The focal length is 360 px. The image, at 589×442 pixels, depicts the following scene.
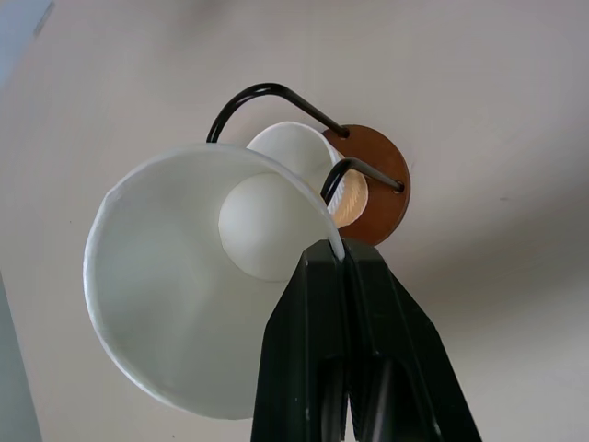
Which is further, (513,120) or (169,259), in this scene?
(513,120)

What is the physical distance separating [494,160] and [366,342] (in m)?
0.23

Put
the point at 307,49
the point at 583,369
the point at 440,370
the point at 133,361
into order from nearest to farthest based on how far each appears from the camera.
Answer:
1. the point at 440,370
2. the point at 133,361
3. the point at 583,369
4. the point at 307,49

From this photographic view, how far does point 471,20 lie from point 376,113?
8.9 centimetres

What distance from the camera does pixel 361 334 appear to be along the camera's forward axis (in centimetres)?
6.2

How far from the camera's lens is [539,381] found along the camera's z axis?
0.23 meters

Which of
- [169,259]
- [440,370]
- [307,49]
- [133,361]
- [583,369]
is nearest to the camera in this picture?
[440,370]

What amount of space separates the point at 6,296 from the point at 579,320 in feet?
2.50

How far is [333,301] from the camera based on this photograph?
0.223 ft

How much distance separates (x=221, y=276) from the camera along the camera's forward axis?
0.495ft

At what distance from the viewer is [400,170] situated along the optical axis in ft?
0.87

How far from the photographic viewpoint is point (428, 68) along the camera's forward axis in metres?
0.27

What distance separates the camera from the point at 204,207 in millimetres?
143

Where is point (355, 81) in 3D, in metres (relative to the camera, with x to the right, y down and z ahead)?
(0.049, -0.114, 0.293)

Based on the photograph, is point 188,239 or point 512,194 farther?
point 512,194

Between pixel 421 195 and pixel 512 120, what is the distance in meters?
0.08

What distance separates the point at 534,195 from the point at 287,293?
0.23 meters

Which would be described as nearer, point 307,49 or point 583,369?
point 583,369

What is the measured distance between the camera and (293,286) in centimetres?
7.4

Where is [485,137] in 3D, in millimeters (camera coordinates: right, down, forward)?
(131, -58, 247)

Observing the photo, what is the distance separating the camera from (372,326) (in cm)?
6.2

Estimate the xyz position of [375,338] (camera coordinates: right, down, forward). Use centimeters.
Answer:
(1.3, 2.0, 6.1)

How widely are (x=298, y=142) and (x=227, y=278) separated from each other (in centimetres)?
10.2
